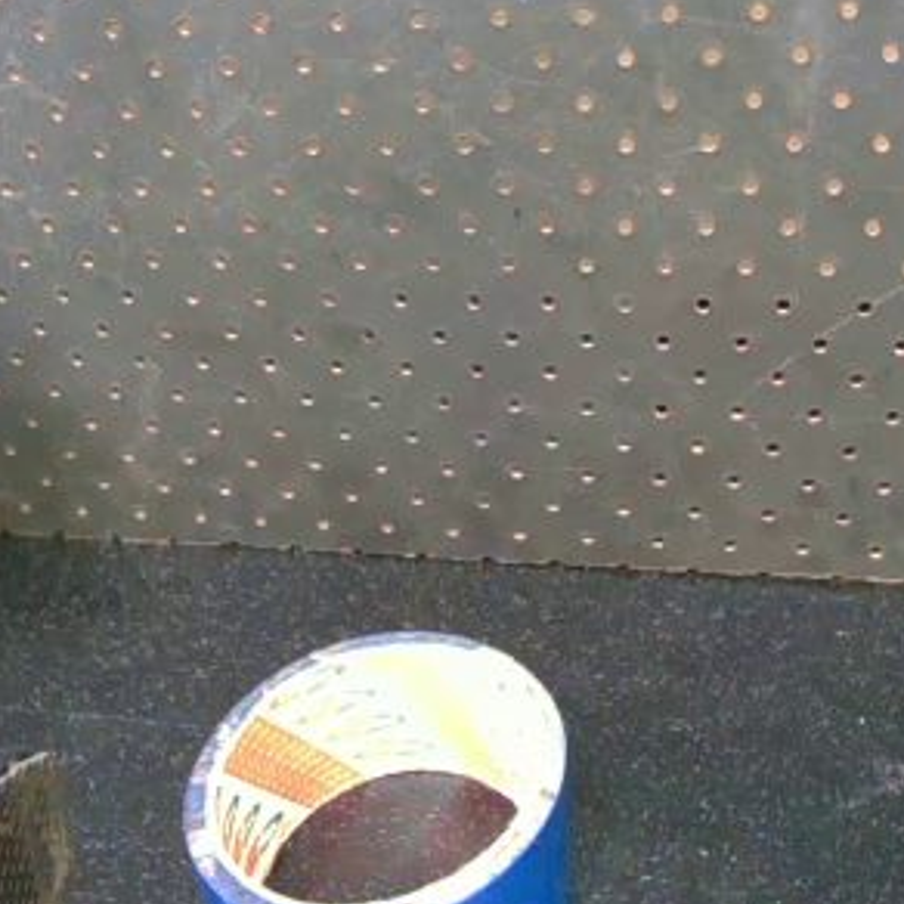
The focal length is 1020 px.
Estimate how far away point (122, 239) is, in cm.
36.3
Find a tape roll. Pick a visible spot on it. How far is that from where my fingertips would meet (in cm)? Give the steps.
Where the fingertips would meet: pixel (536, 764), depth ~ 9.9 cm
Tape roll: pixel (404, 707), depth ~ 28.1 cm
Ahead = object depth - fingertip depth = 28.1 - 9.9 = 18.2 cm
Right of the fingertips ~ -3.6 cm
Down from the fingertips ~ 4.0 cm
Total distance = sqrt(ahead**2 + right**2 + down**2) = sqrt(18.2**2 + (-3.6)**2 + 4.0**2) = 19.0 cm
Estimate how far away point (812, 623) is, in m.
0.35
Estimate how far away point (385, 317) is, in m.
0.36
